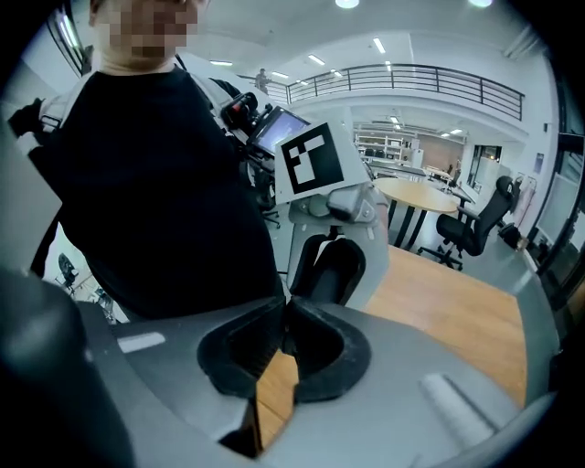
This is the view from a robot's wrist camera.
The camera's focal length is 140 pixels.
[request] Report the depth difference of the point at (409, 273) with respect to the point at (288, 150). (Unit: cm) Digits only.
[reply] 30.2
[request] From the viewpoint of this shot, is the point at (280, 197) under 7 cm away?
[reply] No
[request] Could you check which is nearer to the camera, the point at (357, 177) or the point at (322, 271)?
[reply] point at (357, 177)
